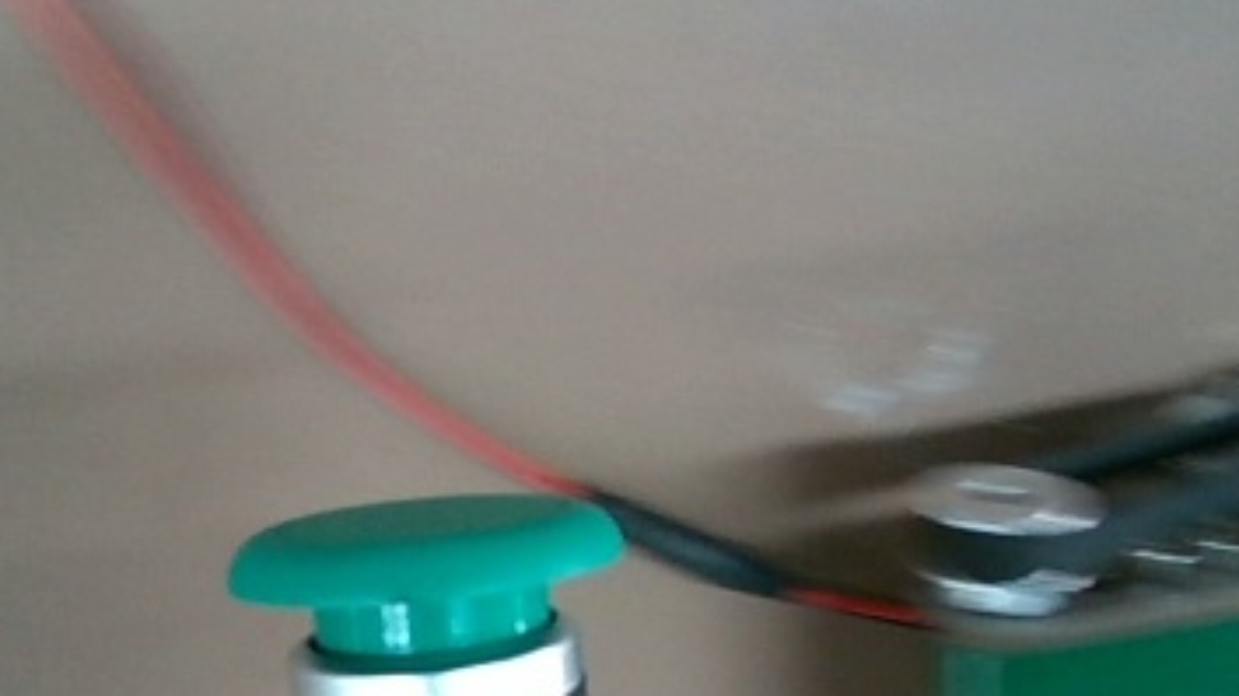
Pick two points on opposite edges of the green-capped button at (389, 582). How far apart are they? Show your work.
True size ≈ 3.6 cm
Endpoints: (233, 593), (586, 570)
Apparent size = sqrt((586 - 233)^2 + (593 - 570)^2) = 354 px
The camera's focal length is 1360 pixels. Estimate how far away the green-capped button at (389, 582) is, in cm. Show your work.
Distance = focal length * true size / apparent size = 1360 * 3.6 / 354 = 13.8 cm
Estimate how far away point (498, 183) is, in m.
0.274
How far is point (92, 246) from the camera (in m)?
0.263
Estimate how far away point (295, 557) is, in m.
0.134
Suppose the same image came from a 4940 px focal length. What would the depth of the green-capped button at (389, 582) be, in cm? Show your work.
Distance = focal length * true size / apparent size = 4940 * 3.6 / 354 = 50.2 cm
